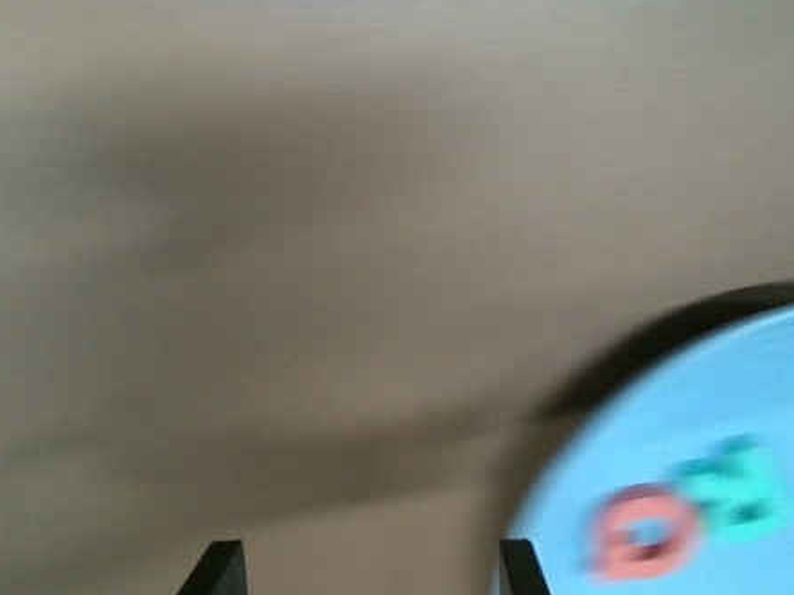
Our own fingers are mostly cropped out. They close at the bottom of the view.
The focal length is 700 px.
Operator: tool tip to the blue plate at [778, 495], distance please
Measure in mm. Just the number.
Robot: 137
